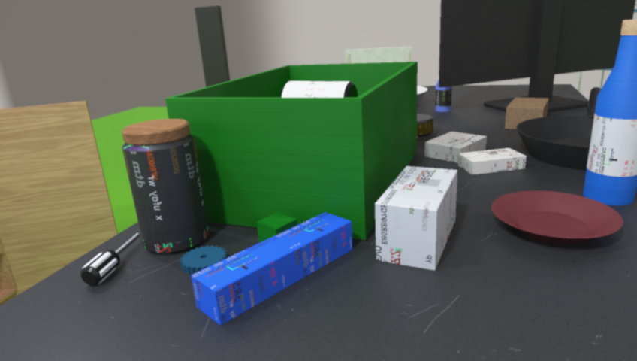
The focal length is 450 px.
the surface at [472, 43] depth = 109.9 cm.
distance from the monitor at [528, 43] to the surface at [217, 68] = 177.8 cm.
camera depth of the box at [416, 216] = 45.7 cm.
d_depth(the monitor at [528, 43], the plate at [556, 216]) = 58.1 cm.
sensor-to-surface at [301, 252] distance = 46.1 cm.
nearer to lens (the surface at [217, 68] / the surface at [318, 241]) = The surface at [318, 241].
